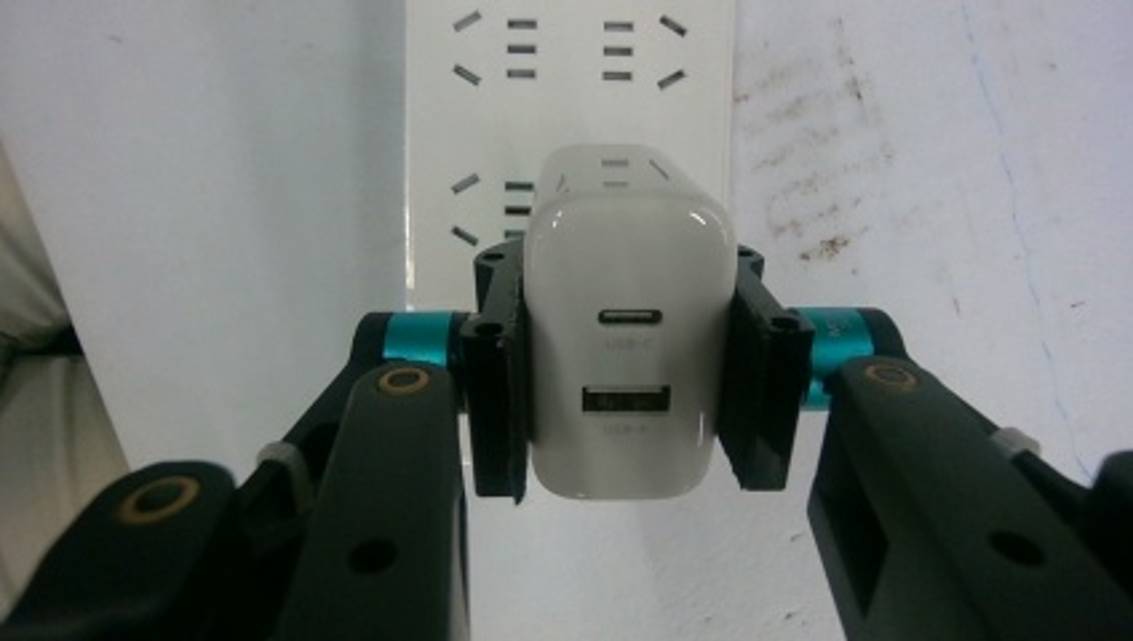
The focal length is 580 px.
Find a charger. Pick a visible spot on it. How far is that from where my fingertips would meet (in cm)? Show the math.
Where the fingertips would meet: pixel (611, 353), depth: about 11.2 cm
Charger: pixel (629, 361), depth: about 9.1 cm
Ahead = object depth - fingertip depth = 9.1 - 11.2 = -2.1 cm
Right of the fingertips: about 0.1 cm
Down from the fingertips: about 0.0 cm
Straight-line distance = sqrt(ahead^2 + right^2 + down^2) = sqrt((-2.1)^2 + 0.1^2 + 0.0^2) = 2.1 cm
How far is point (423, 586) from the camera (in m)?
0.046
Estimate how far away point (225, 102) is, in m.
0.181
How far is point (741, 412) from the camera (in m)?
0.090
